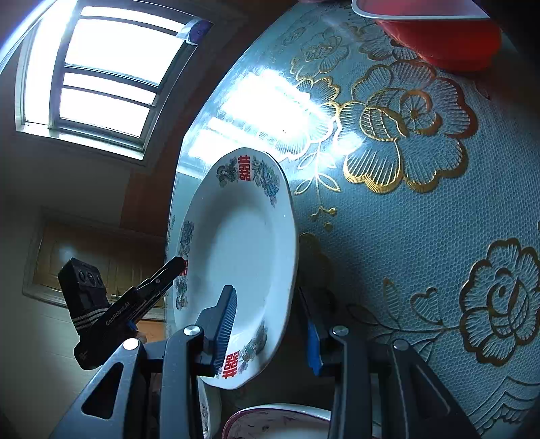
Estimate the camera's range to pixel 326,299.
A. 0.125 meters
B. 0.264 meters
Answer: A
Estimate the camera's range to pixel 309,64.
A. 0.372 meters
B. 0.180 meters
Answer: B
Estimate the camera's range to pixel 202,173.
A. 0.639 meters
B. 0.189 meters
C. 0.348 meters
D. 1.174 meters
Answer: C
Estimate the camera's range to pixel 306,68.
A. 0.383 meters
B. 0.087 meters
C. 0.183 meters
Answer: C
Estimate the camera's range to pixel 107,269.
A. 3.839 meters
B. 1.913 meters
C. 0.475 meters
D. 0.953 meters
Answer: B
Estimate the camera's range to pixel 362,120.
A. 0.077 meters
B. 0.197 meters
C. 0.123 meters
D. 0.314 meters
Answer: C
